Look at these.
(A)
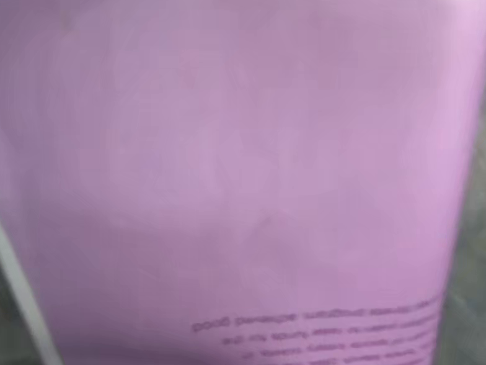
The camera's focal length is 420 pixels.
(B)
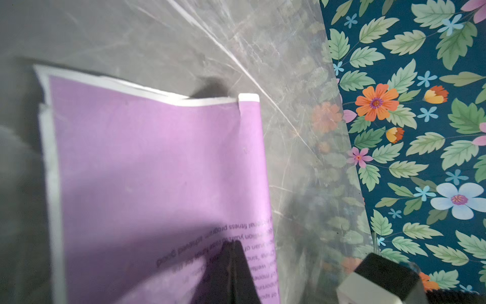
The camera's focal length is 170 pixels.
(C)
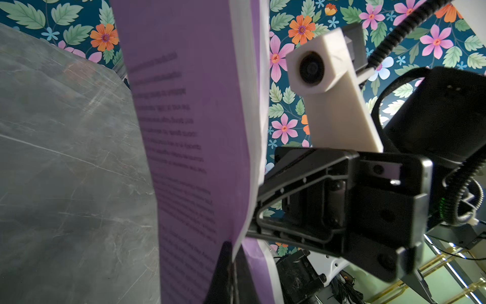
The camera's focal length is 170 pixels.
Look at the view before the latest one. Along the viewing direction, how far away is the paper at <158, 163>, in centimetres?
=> 7.7 centimetres
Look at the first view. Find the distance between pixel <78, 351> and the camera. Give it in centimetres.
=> 9.4 centimetres
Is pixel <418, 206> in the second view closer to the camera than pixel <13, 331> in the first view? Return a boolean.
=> False
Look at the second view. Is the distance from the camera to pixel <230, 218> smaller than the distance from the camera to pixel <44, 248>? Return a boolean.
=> False
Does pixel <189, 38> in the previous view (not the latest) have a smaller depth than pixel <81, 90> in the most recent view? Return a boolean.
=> True
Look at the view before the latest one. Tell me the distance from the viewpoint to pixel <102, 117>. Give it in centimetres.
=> 6.5 centimetres
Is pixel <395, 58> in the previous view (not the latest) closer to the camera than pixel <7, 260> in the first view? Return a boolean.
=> False
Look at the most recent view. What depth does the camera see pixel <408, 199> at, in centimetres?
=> 8.7 centimetres
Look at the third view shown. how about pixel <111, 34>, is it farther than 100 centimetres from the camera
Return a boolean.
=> False
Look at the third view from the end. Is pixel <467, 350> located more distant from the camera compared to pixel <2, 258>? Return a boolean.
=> True
